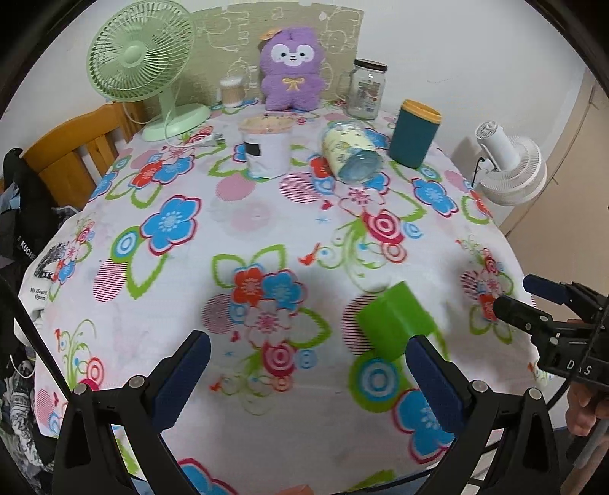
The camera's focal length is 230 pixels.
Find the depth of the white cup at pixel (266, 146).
About 25.4 centimetres.
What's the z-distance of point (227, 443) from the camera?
Roughly 13.5 centimetres.
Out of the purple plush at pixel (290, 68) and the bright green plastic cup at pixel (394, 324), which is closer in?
Going with the bright green plastic cup.
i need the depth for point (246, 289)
Estimated at 20.9 centimetres.
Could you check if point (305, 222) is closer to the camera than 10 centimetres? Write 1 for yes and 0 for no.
0
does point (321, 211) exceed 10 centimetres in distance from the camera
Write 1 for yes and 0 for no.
1
